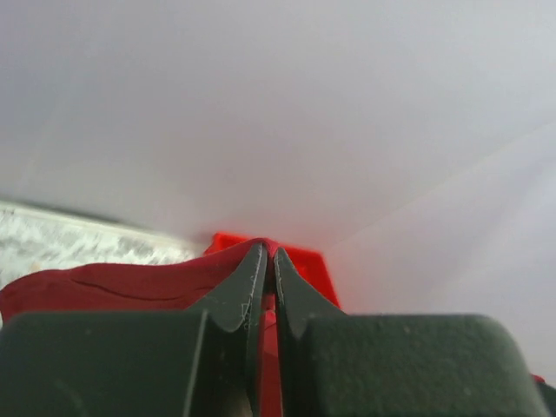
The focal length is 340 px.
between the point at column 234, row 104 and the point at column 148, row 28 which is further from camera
point at column 234, row 104
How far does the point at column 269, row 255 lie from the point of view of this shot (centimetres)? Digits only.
13
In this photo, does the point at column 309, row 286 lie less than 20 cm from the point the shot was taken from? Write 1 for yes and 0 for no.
1
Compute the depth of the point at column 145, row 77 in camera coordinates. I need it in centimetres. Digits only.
47
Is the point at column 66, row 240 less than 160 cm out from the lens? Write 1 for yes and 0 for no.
1
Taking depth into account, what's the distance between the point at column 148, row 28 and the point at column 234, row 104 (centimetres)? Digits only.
17
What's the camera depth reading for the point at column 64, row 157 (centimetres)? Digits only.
56
